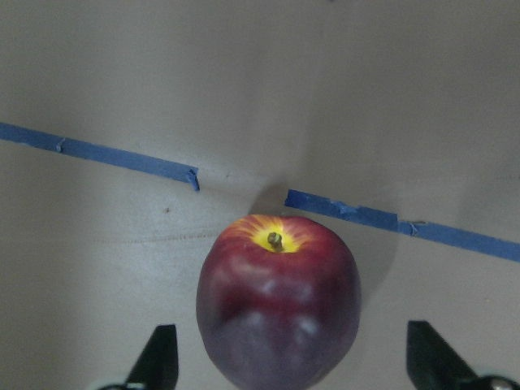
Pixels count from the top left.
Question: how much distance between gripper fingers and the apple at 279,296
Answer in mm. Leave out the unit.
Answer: 20

